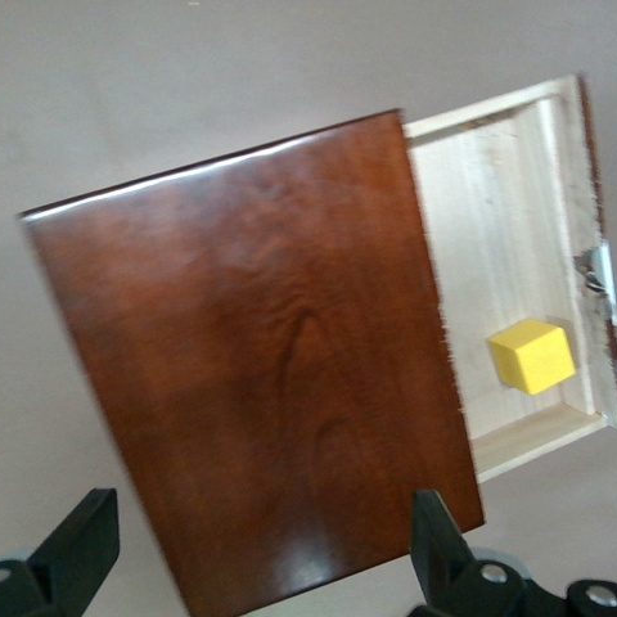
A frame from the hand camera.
Q1. For the block at (531,352), what's the left/right correction for the gripper? (in cm) No need to be exact. Use a full sentence.
A1. In the left-right direction, the block at (531,352) is displaced from the claw by 22 centimetres right.

Q2. By how much should the gripper move forward to bring its tips level with the block at (531,352)? (in cm) No need to be exact. Use a full sentence.
A2. The approach-axis offset between the TCP and the block at (531,352) is 29 centimetres.

